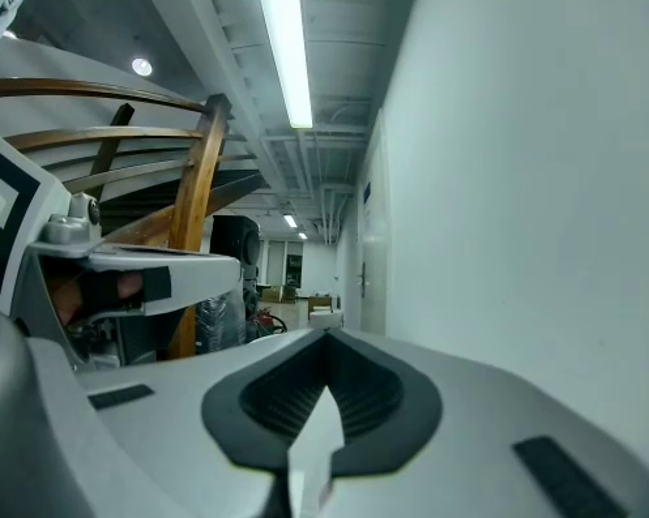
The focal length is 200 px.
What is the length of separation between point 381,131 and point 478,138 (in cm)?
66.8

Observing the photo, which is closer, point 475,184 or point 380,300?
point 475,184

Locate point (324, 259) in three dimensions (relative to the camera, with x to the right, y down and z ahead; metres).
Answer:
(0.000, 0.002, 3.354)

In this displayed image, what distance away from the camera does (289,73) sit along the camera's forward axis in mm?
651

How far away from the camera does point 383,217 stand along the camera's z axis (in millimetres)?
861

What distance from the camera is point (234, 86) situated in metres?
0.788

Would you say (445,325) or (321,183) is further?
(321,183)

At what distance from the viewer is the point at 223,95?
2.661 feet

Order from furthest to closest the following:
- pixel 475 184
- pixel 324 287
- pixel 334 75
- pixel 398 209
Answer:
pixel 324 287
pixel 334 75
pixel 398 209
pixel 475 184

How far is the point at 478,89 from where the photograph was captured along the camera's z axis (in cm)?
20.7

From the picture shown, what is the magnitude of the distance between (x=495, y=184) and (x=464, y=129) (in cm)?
13.9

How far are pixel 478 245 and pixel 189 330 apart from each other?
3.575 feet

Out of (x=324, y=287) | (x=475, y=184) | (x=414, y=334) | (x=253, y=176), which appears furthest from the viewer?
(x=324, y=287)

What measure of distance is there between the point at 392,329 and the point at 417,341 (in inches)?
8.56

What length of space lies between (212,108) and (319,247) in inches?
105.75

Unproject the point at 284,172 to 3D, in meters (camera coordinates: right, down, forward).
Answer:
(-0.440, -0.916, 1.960)

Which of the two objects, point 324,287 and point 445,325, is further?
point 324,287

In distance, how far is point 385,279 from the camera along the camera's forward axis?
81.8cm

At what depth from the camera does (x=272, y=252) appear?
11.211 ft

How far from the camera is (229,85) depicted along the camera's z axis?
2.479 feet

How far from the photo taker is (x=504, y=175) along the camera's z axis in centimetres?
20.6

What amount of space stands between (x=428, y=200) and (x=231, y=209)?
2775 millimetres

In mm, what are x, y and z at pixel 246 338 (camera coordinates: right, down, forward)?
(-621, 645, 1496)
